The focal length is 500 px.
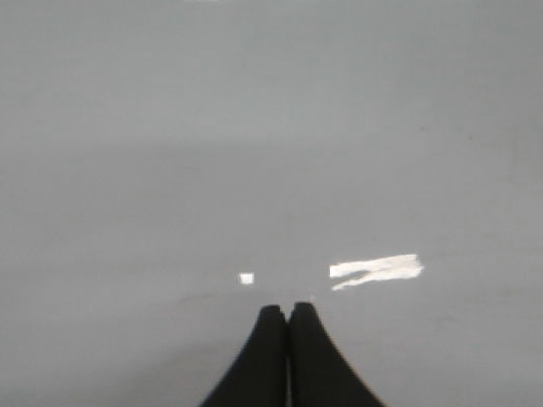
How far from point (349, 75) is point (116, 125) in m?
0.080

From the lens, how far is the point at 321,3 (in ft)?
0.557

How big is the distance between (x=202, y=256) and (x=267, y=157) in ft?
0.131

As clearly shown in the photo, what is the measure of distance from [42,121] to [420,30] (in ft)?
0.430

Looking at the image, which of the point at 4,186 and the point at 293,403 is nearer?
the point at 293,403

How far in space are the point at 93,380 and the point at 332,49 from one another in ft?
0.442

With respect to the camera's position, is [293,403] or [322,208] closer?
[293,403]

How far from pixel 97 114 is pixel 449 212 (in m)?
0.123

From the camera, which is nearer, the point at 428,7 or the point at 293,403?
the point at 293,403

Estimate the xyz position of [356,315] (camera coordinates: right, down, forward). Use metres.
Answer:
(0.028, 0.037, 0.166)

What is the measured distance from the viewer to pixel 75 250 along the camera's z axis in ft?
0.566

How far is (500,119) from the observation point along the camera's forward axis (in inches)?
6.53

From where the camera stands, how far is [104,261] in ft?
0.564

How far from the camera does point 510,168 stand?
0.165 meters

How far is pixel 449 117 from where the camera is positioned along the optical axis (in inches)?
6.57

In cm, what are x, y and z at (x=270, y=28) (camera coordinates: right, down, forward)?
(0.0, -5.9, 17.1)

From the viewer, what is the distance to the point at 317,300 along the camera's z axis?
0.167 metres

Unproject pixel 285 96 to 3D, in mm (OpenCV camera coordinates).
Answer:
(5, -36, 170)

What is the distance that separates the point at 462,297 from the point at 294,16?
109 mm

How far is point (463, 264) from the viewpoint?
6.50 inches

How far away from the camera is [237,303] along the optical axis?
0.553ft
